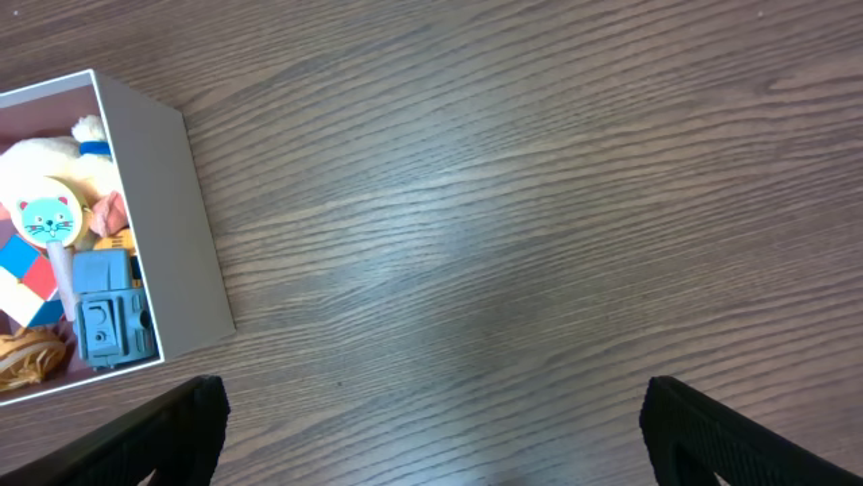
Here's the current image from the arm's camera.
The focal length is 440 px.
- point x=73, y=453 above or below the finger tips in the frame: Below.
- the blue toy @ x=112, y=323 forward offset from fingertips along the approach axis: 7 inches.
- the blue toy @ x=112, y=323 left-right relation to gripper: Left.
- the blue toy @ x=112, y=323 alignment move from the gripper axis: Left 8 inches, down 4 inches.
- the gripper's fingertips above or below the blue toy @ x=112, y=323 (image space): Below.
